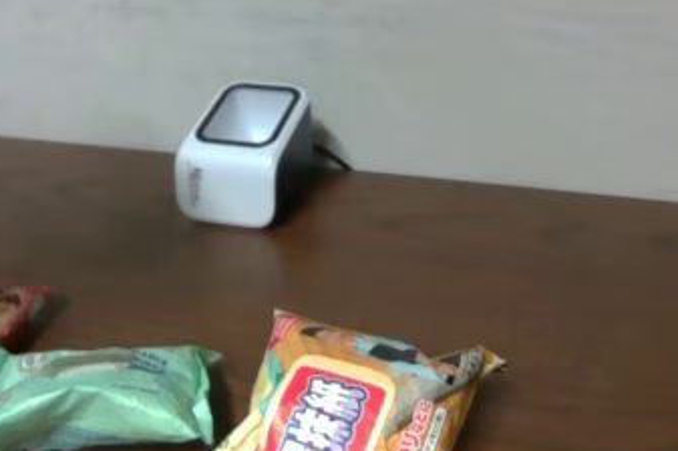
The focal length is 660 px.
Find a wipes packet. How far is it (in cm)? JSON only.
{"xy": [49, 401], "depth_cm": 30.1}
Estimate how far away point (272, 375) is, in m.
0.311
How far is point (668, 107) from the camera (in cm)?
53.4
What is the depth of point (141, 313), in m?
0.420
